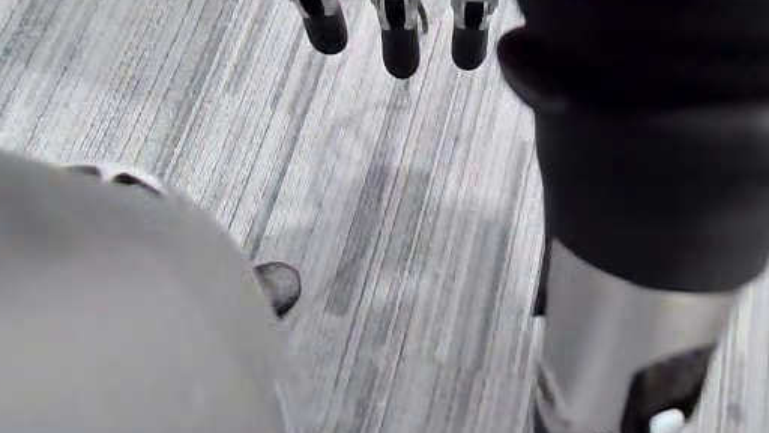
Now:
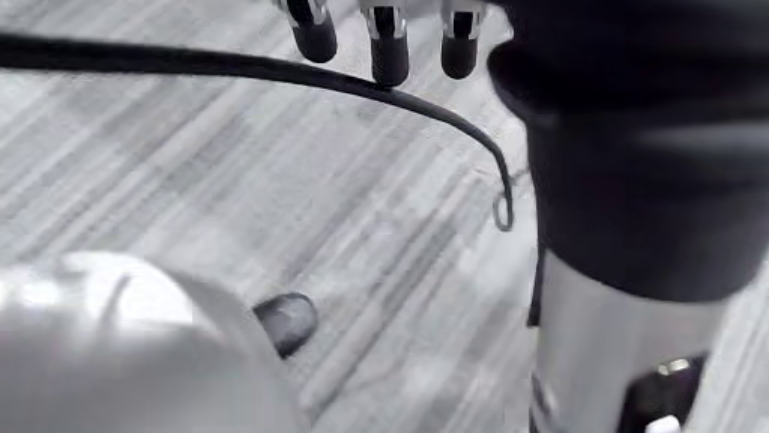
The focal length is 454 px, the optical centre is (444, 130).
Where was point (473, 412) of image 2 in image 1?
[393, 198]
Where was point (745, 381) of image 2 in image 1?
hidden
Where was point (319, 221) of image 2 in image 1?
[174, 76]
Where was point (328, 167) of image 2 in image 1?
[162, 21]
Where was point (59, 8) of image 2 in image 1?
out of view
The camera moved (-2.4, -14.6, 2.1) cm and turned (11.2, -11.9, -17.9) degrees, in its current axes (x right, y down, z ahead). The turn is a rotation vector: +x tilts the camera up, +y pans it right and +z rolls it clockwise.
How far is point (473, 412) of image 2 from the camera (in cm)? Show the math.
Same point in image 1: (393, 198)
Lens distortion: small
Without the rotation = (393, 198) rotated by (-11.2, 11.9, 17.9) degrees = (453, 286)
Parallax in y = 286 - 412 = -126 px
Pixels from centre = 286 - 130 = 156 px
Depth = (focal length * move down - pixels from centre * move ahead) / parallax = (454 * (-14.6) - 156 * 2.1) / (-126) = (-6628.4 - 327.6) / (-126) = -6956 / (-126) = 55.2 cm
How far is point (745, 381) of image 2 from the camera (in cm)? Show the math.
Same point in image 1: hidden, so can't triangulate
Estimated depth ~ 66.3 cm
